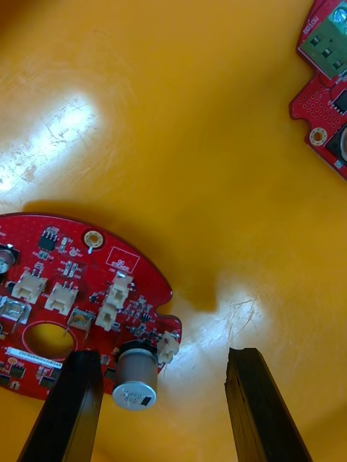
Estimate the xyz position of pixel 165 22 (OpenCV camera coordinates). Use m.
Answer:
(0.000, -0.065, 0.090)

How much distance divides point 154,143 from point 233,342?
9.3 centimetres

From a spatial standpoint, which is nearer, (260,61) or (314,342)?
(260,61)

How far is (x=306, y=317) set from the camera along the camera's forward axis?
0.127m

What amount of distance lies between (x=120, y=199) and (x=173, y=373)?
0.084 meters

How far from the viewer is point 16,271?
96 millimetres

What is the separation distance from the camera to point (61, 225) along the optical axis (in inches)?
3.52

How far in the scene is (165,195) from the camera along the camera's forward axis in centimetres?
10.5

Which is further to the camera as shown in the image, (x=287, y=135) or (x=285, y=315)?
(x=285, y=315)

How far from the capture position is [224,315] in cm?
12.3

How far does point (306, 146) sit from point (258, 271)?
0.171ft

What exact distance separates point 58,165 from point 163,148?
0.037 m

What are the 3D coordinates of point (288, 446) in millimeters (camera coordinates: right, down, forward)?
(30, 54, 68)

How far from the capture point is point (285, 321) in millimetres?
126

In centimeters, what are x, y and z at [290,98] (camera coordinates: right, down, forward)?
(4.4, -4.4, 9.9)

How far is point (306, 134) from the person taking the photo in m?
0.098

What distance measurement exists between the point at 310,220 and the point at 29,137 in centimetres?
11.0

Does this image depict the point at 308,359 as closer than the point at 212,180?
No

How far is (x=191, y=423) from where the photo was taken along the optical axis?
0.461ft

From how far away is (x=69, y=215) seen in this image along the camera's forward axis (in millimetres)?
105

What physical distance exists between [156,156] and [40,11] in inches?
2.22
